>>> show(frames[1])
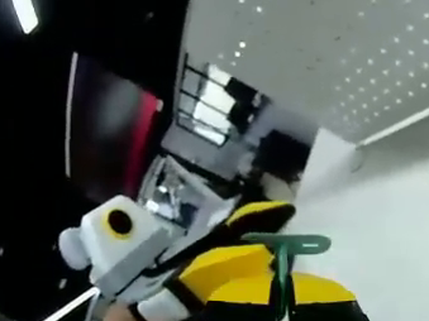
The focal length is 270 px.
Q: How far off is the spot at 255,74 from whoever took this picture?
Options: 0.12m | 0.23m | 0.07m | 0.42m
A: 0.42m
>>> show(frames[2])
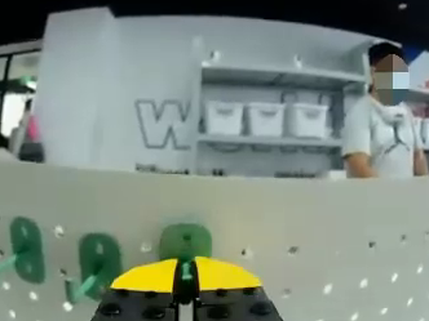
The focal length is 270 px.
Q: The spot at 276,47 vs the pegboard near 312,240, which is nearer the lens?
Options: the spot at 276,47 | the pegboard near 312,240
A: the pegboard near 312,240
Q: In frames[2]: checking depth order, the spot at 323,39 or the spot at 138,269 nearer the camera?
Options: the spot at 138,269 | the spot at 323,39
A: the spot at 138,269
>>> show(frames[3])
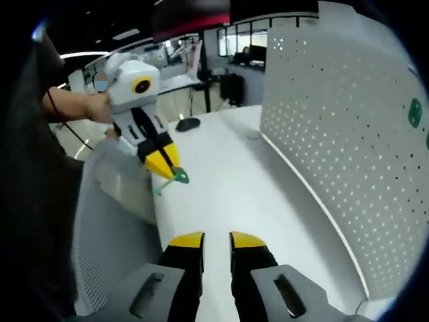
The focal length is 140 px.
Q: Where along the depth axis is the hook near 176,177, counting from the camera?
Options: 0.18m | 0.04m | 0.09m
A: 0.18m
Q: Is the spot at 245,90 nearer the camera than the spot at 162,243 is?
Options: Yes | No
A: No
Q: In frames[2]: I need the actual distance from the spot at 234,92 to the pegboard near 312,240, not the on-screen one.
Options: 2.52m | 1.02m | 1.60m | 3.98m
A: 2.52m
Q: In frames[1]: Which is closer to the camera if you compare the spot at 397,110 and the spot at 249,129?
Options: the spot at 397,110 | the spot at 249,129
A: the spot at 397,110
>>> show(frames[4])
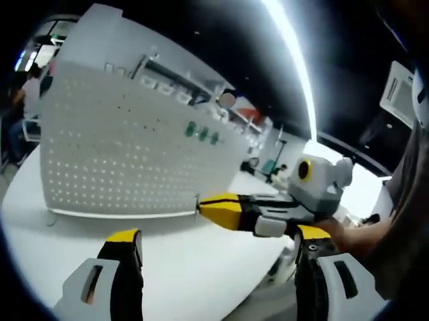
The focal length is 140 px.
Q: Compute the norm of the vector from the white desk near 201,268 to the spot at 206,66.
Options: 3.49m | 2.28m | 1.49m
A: 3.49m
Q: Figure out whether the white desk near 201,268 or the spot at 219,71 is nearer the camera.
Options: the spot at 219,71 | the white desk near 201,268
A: the white desk near 201,268
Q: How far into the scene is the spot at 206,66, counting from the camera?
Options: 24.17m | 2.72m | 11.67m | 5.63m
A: 2.72m
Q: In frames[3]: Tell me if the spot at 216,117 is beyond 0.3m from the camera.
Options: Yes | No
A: Yes
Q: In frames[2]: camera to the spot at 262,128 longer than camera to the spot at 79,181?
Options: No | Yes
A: Yes
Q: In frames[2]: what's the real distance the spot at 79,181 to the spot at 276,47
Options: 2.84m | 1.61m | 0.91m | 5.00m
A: 2.84m
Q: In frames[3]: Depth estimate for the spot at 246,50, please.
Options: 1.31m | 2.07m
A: 2.07m
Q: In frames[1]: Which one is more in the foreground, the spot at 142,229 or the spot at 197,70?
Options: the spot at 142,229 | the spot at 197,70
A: the spot at 142,229
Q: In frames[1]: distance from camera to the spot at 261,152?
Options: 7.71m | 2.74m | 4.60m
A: 2.74m
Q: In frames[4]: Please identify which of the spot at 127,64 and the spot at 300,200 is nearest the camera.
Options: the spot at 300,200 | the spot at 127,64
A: the spot at 300,200
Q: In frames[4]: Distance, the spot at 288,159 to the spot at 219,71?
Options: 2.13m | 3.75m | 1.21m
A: 3.75m
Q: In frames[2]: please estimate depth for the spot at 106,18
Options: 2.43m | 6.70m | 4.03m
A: 2.43m
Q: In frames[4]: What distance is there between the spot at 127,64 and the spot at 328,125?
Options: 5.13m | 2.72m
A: 5.13m
